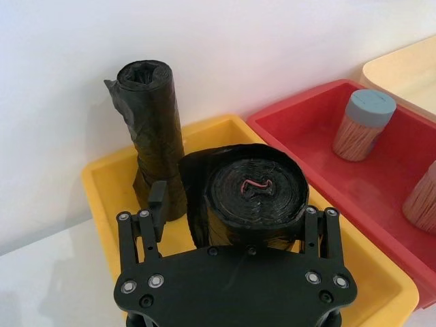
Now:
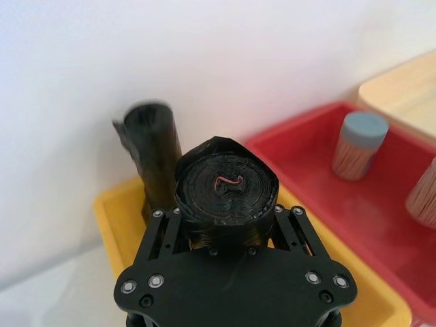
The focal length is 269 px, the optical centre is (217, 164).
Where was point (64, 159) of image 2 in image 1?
[50, 121]
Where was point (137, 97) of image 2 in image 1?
[132, 56]
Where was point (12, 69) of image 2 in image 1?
out of view
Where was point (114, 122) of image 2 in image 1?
[107, 83]
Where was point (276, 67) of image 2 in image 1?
[284, 35]
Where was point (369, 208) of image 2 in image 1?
[371, 189]
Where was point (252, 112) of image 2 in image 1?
[255, 83]
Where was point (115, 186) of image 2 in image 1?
[106, 155]
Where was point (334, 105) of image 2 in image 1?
[339, 82]
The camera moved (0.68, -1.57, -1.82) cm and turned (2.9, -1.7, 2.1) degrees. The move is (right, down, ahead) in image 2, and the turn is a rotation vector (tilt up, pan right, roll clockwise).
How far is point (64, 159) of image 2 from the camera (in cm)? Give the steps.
Same point in image 1: (50, 121)
Lens distortion: small
Without the rotation = (50, 121) rotated by (-2.9, 1.7, -2.1) degrees = (61, 141)
Parallax in y = 141 - 159 = -18 px
Pixels from centre = 141 - 164 = -23 px
Depth = (focal length × move down - pixels from centre × move ahead) / parallax = (269 × (-1.57) - (-23) × (-1.82)) / (-18) = (-422.33 - 41.86) / (-18) = -464.19 / (-18) = 25.8 cm
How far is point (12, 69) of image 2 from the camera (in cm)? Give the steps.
Same point in image 1: out of view, so can't triangulate
Depth ≈ 19.3 cm
